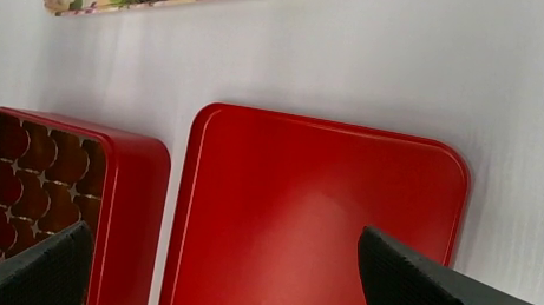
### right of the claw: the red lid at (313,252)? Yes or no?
yes

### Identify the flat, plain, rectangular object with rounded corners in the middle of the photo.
It looks like the lid of a box or tin.

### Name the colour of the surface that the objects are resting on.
The surface is white or light grey.

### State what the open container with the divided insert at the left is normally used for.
Holding small items in compartments

